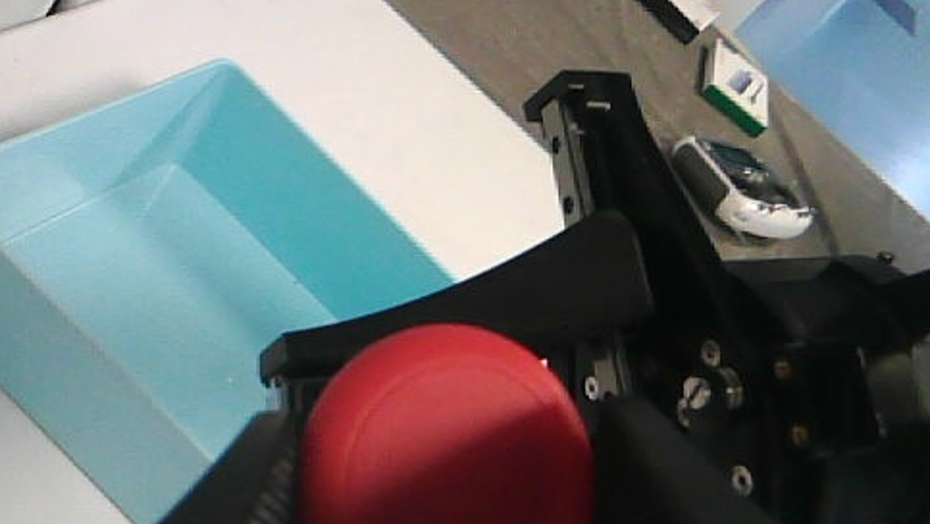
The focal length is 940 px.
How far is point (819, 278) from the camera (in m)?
0.21
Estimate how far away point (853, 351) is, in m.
0.20
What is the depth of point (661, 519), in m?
0.09
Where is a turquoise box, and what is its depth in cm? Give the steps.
Pixel: (122, 251)
Opposite edges: (16, 402), (295, 126)
Apparent span = √((295 - 16)² + (402 - 126)²) = 392 px
True span ≈ 24.7 cm
Distance = focal length · true span / apparent span = 940 · 24.7 / 392 = 59.2 cm
